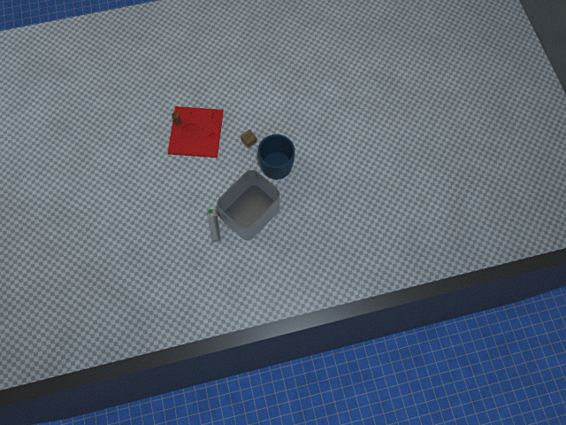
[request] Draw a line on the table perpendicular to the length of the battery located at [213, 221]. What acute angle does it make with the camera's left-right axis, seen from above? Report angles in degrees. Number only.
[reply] 13
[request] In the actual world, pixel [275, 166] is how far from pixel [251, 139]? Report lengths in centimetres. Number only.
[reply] 11.6
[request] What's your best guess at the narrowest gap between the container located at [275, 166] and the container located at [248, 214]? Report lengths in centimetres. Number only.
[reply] 2.5
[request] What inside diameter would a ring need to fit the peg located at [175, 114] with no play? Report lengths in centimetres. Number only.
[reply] 1.7
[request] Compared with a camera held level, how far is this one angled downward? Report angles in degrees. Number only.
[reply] 71
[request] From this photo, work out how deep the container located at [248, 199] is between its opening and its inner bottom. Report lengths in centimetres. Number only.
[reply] 7.9
